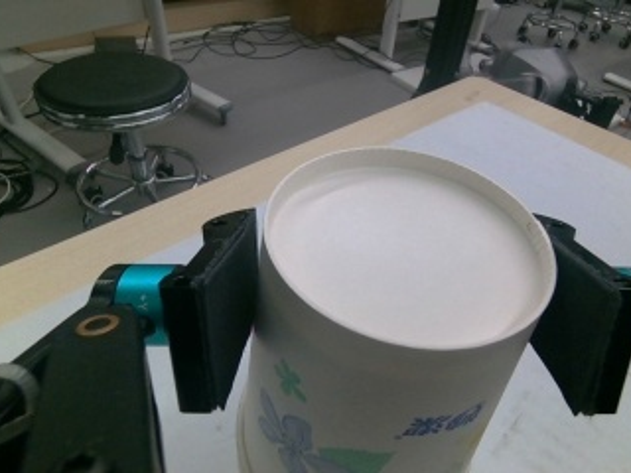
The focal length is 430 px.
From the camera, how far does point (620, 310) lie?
0.216 ft

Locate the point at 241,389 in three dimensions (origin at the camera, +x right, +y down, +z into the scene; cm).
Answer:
(-4.1, 8.5, 24.2)

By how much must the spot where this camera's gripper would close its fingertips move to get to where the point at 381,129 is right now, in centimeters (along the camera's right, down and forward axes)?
(6.0, -13.3, 38.3)

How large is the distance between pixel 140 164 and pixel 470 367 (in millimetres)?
1227

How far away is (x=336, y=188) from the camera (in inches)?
3.45

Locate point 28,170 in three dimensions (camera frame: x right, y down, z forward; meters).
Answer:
(-0.885, -0.205, 1.380)

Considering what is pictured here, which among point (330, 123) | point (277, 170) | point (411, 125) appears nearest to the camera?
point (277, 170)

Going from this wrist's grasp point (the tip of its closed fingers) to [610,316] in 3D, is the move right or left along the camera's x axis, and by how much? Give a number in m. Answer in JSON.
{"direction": "right", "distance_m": 0.031}

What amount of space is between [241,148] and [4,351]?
138.5 centimetres

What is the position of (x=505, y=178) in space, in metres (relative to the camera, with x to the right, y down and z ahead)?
(0.187, -0.057, 0.408)

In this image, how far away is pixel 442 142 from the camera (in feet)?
1.48

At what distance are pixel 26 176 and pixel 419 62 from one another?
182.8 centimetres

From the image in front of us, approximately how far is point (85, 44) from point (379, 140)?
2147 mm

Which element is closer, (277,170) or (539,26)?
(277,170)

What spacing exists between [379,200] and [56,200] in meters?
1.47

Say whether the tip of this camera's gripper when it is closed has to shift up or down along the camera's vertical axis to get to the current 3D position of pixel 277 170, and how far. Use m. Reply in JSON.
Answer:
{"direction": "up", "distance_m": 0.073}

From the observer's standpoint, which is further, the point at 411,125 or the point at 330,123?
the point at 330,123

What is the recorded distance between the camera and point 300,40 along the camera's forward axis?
240.9 cm

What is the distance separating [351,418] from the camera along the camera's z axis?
7.0 cm

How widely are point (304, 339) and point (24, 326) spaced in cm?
26.4

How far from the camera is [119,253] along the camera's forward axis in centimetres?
33.4

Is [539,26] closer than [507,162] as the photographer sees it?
No

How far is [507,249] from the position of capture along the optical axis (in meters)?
0.08

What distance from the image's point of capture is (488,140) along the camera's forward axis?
1.508 feet

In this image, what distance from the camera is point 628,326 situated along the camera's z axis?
0.219 ft

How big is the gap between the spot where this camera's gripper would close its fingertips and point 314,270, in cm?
4.3

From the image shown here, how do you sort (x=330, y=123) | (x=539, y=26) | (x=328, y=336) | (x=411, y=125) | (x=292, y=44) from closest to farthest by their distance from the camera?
(x=328, y=336) → (x=411, y=125) → (x=330, y=123) → (x=292, y=44) → (x=539, y=26)
